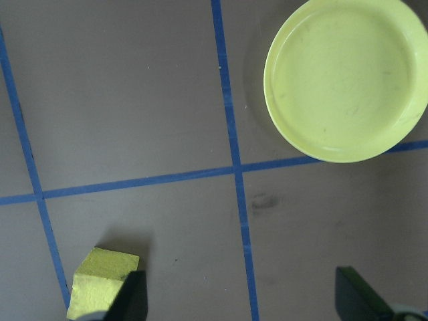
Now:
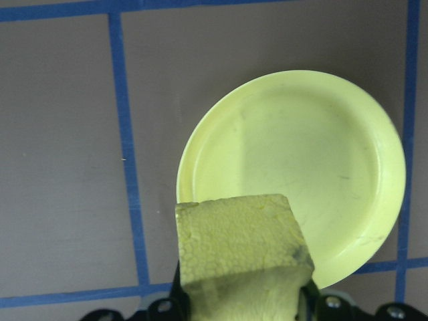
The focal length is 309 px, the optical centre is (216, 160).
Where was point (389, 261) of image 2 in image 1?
[424, 141]
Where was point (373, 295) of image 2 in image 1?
[412, 170]
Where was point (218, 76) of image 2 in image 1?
[288, 0]
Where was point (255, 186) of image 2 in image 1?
[318, 83]
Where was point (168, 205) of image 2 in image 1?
[253, 102]
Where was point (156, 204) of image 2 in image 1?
[244, 102]
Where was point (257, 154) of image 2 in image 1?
[318, 57]
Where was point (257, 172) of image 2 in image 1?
[319, 71]
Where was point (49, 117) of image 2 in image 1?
[169, 39]
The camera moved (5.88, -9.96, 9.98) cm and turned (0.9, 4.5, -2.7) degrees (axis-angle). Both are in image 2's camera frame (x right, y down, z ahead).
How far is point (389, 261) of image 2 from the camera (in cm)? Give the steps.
In image 1: (424, 141)
Lens distortion: small
With the camera's turn undone = (424, 141) rotated by (-0.9, -4.5, 2.7) degrees = (391, 155)
Shift in y = 155 - 261 = -106 px
Pixels from centre = 155 - 160 = -5 px
Depth = (focal length * move down - pixels from centre * move ahead) / shift = (309 * (-9.96) - (-5) * 9.98) / (-106) = (-3077.64 - (-49.9)) / (-106) = -3027.74 / (-106) = 28.6 cm
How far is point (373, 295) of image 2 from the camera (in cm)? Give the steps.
In image 1: (412, 170)
Lens distortion: small
With the camera's turn undone = (412, 170) rotated by (-0.9, -4.5, 2.7) degrees = (379, 183)
Shift in y = 183 - 295 = -112 px
Pixels from centre = 183 - 160 = 23 px
Depth = (focal length * move down - pixels from centre * move ahead) / shift = (309 * (-9.96) - 23 * 9.98) / (-112) = (-3077.64 - 229.54) / (-112) = -3307.18 / (-112) = 29.5 cm
